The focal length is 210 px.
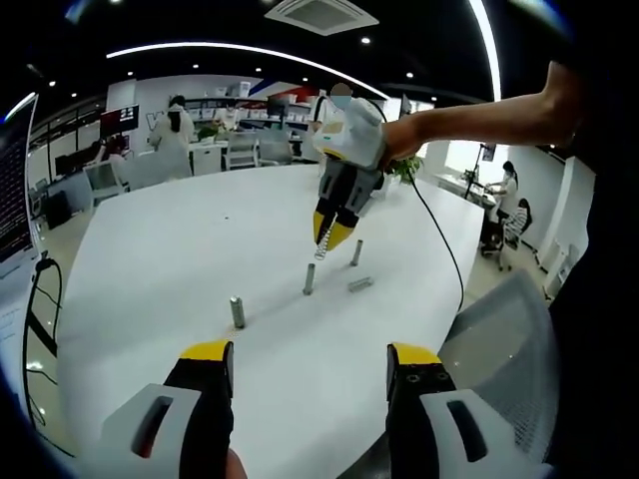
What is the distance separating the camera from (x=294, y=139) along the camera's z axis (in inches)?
201.22

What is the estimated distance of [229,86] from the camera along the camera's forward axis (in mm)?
4127

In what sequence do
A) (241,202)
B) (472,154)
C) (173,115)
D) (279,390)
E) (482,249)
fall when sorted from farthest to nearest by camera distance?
(472,154) > (482,249) > (173,115) > (241,202) > (279,390)

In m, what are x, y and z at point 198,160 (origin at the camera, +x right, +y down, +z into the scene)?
(-1.594, -1.218, 2.402)

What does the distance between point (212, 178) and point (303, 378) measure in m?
0.99

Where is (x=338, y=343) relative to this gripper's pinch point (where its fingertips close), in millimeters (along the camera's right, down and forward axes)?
(31, 75, 159)

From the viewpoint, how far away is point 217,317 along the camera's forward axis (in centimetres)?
28.0

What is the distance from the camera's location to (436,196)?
1277 mm

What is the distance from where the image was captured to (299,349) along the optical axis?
0.26m

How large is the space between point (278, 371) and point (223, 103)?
6.18 metres

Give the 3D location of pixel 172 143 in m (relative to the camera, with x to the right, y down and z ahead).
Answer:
(-1.547, -1.152, 1.704)

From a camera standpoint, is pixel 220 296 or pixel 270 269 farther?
pixel 270 269

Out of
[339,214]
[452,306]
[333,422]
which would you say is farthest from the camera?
[452,306]

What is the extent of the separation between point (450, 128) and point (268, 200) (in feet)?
2.01

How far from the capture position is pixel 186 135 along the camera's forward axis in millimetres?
1845

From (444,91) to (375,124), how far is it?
5.57 meters

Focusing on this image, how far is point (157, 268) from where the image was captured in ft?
1.11

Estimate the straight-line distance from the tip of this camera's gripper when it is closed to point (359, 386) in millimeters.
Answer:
162

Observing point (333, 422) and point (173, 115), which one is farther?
point (173, 115)

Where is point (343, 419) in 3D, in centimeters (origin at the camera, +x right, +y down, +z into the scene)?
(3.3, 19.3, 17.9)

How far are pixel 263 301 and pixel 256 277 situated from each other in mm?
61

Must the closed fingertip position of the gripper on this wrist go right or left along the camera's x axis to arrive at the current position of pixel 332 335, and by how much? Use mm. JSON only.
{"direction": "right", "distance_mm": 23}

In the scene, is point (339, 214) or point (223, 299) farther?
point (223, 299)

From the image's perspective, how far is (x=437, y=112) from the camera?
214 millimetres

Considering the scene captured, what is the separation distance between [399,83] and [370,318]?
19.926 ft

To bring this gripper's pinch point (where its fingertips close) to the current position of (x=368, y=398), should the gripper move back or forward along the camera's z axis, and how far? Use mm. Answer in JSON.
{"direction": "forward", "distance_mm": 88}

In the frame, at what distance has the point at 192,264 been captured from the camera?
370mm
